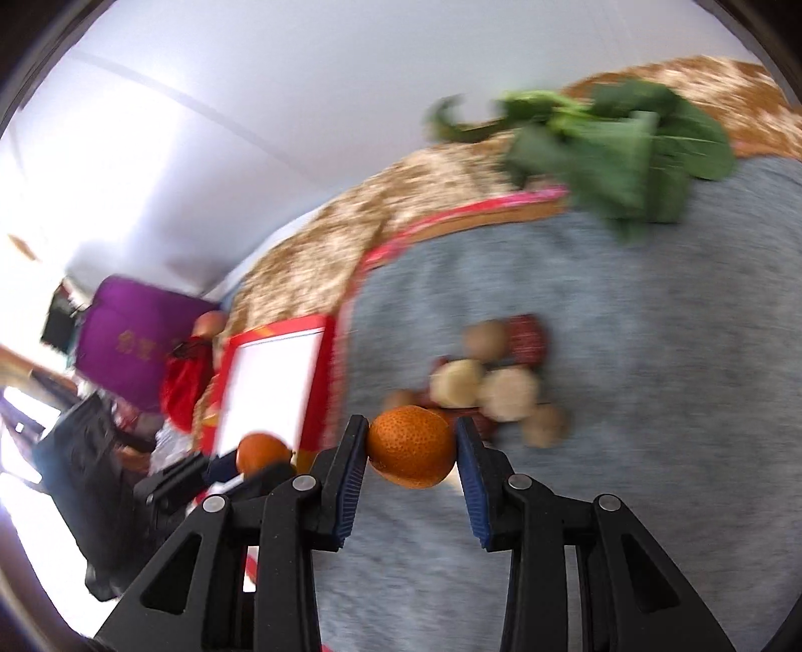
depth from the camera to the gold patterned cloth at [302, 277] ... 35.5 centimetres
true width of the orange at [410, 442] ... 3.4 centimetres
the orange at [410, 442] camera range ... 10.6 centimetres
